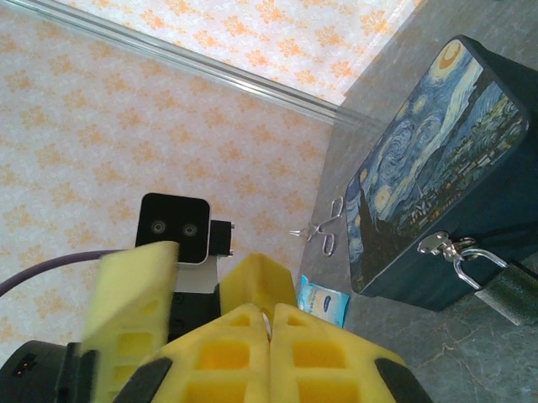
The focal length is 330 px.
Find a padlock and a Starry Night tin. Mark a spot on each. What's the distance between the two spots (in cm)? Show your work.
Padlock: pixel (510, 293), depth: about 19.1 cm
Starry Night tin: pixel (450, 167), depth: about 19.2 cm
Gap across the image: about 8.2 cm
Depth gap = 19.2 - 19.1 = 0.1 cm
Distance = sqrt(gap across the image^2 + depth gap^2) = sqrt(8.2^2 + 0.1^2) = 8.2 cm
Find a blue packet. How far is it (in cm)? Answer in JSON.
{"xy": [320, 301], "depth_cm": 48.7}
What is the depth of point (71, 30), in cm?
77.8
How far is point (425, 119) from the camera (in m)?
0.235
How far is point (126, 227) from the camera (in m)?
0.708
